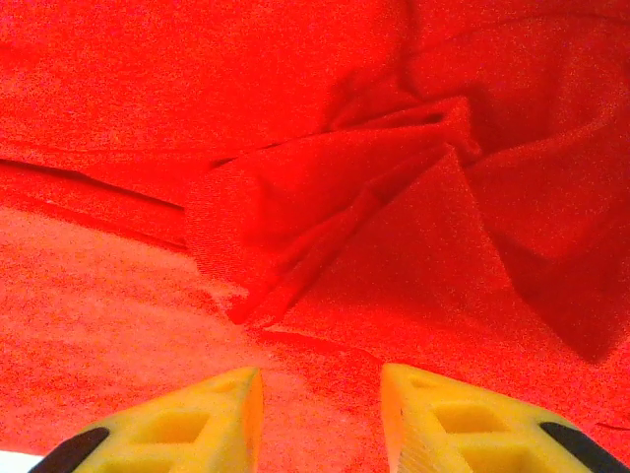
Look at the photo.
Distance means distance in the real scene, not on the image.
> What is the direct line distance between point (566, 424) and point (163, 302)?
approx. 138 mm
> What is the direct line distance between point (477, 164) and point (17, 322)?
approx. 190 mm
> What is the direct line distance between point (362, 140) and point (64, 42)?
approx. 113 mm
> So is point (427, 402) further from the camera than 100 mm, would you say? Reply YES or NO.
NO
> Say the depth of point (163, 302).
approx. 154 mm
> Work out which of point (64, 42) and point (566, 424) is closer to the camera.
point (566, 424)
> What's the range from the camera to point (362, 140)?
approx. 136 mm
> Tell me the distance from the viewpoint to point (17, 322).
approx. 151 mm
